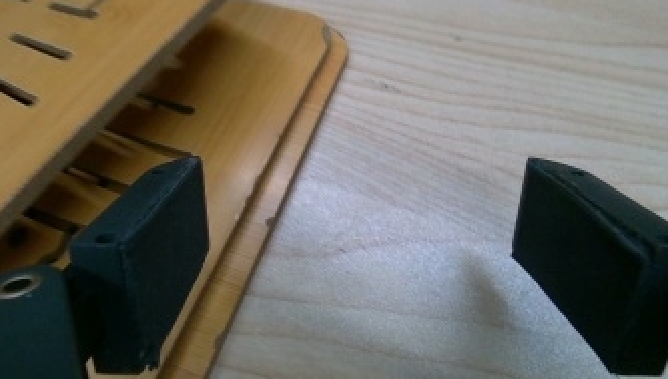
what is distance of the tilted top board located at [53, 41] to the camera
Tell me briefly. Roughly 11.8 cm from the viewpoint.
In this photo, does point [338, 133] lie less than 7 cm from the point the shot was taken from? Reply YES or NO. NO
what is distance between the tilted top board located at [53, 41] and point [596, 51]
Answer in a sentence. I get 17.2 cm.
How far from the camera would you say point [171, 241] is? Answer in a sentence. That's 7.6 cm.
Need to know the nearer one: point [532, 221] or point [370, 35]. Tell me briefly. Going with point [532, 221].
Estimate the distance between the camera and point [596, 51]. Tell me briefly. 14.8 cm from the camera.
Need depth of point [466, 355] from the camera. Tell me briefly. Roughly 10.6 cm from the viewpoint.
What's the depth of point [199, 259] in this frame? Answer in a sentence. Point [199, 259] sits about 8.7 cm away.
